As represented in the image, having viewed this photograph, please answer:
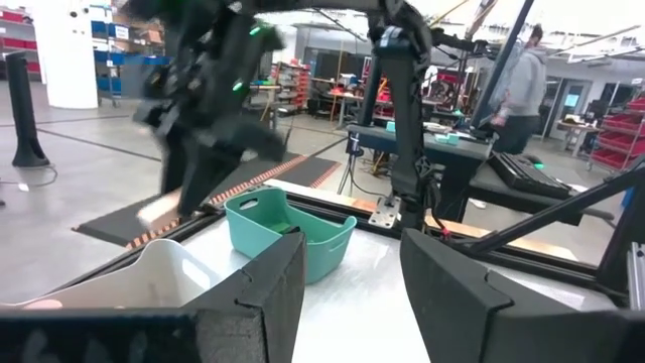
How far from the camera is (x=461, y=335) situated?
69 mm

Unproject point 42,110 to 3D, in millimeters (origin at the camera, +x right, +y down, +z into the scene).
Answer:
(-4220, -1108, 4819)

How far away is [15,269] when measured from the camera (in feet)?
5.606

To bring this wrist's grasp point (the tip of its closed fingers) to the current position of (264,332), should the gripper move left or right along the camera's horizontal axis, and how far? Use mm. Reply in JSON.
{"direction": "left", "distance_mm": 21}

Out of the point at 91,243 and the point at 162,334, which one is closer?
the point at 162,334

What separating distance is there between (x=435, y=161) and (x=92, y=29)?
5965 mm

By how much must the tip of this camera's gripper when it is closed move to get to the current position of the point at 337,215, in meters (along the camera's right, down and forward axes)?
(0.015, 0.048, 0.606)

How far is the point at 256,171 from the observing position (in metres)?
3.566

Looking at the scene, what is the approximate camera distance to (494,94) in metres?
0.866

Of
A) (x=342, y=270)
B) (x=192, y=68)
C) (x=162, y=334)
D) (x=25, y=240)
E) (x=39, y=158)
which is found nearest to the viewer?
(x=162, y=334)

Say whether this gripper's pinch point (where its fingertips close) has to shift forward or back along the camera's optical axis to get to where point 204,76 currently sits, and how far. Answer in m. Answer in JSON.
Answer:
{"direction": "forward", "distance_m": 0.190}

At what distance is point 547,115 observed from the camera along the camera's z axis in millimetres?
4904

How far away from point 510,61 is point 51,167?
3.725 metres

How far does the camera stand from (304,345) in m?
0.385

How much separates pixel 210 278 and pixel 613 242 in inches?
25.74

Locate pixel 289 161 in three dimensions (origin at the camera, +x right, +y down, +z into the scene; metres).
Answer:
(-0.440, -0.282, 4.039)

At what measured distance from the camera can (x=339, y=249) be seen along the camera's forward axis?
509mm

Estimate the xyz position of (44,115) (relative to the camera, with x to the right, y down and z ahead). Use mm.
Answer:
(-3951, -974, 4545)

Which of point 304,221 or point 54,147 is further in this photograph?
point 54,147

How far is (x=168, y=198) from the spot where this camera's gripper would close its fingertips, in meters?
0.270

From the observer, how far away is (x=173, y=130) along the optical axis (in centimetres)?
32.3

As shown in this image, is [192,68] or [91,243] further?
[91,243]

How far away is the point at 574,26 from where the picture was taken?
14.643 ft

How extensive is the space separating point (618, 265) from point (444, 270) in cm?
67.6

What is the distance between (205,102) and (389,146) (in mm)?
869

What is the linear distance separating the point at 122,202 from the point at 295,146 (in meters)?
2.521

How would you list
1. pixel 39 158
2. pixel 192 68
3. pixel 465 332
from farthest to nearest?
pixel 39 158 → pixel 192 68 → pixel 465 332
